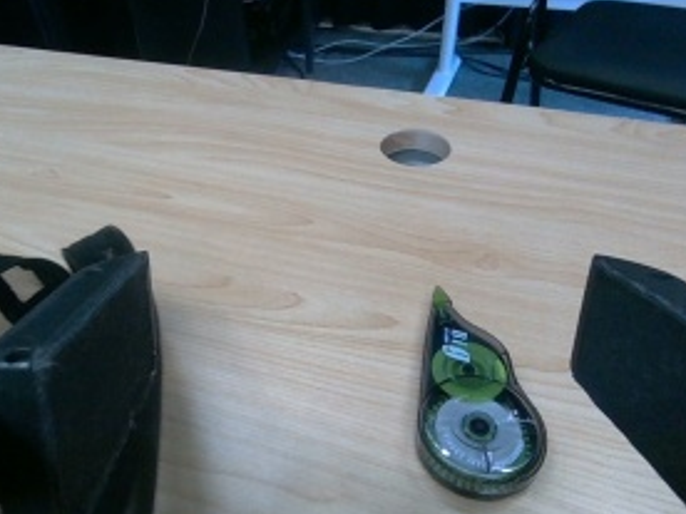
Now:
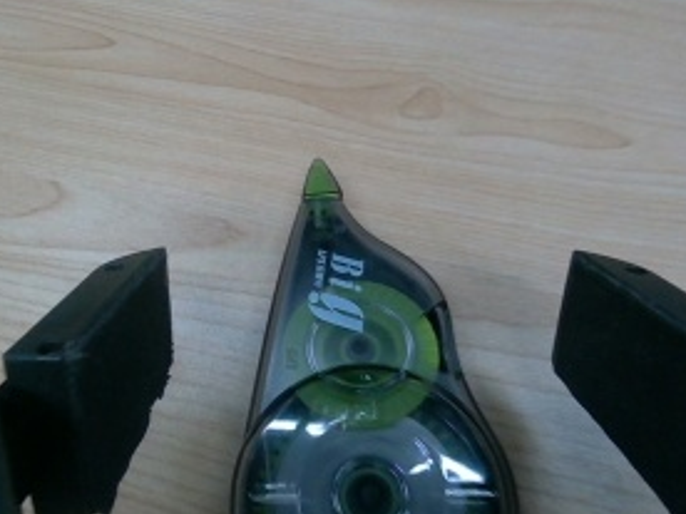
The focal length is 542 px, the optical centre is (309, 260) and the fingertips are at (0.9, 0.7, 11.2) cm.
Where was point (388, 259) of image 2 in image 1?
[478, 333]
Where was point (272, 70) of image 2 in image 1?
[402, 240]
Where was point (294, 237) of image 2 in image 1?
[430, 322]
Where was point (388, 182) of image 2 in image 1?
[472, 300]
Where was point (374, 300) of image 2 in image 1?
[473, 350]
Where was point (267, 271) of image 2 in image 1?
[414, 340]
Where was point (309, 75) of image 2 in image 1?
[423, 244]
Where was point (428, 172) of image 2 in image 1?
[493, 296]
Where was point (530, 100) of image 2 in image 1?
[547, 261]
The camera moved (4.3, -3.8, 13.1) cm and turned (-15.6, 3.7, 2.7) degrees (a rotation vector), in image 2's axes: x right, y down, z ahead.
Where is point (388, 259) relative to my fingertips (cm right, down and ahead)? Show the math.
In image 1: (478, 333)
Lens distortion: small
Without the rotation = (478, 333) rotated by (15.6, -3.7, -2.7) degrees = (440, 177)
Shift in y = 177 - 259 = -82 px
Pixels from centre = 177 - 260 = -83 px
Depth = (focal length * move down - pixels from centre * move ahead) / shift = (542 * (-3.8) - (-83) * 13.1) / (-82) = (-2059.6 - (-1087.3)) / (-82) = -972.3 / (-82) = 11.9 cm
Right of the camera = (x - centre x) * depth / focal length = (388 - 309) * 11.9 / 542 = 1.7 cm
Down from the camera = (y - centre y) * depth / focal length = (259 - 260) * 11.9 / 542 = 0.0 cm
From the fingertips = (right, down, depth) - fingertips = (1.7, 0.0, 11.9) - (0.9, 0.7, 11.2) = (0.8, -0.7, 0.7) cm
Would the fingertips close on that exact spot? maybe
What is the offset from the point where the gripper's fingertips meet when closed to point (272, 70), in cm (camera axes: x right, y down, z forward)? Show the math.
In image 1: (402, 240)
Lens distortion: small
Without the rotation = (402, 240) rotated by (15.6, -3.7, -2.7) degrees = (365, 84)
Shift in x = 365 - 272 = 93 px
Pixels from centre = 365 - 309 = 56 px
Depth = (focal length * move right - pixels from centre * move ahead) / shift = (542 * 4.3 - 56 * 13.1) / 93 = (2330.6 - 733.6) / 93 = 1597 / 93 = 17.2 cm
Right of the camera = (x - centre x) * depth / focal length = (272 - 309) * 17.2 / 542 = -1.2 cm
Down from the camera = (y - centre y) * depth / focal length = (70 - 260) * 17.2 / 542 = -6.0 cm
From the fingertips = (right, down, depth) - fingertips = (-1.2, -6.0, 17.2) - (0.9, 0.7, 11.2) = (-2.1, -6.7, 6.0) cm
Would the fingertips close on that exact spot? no
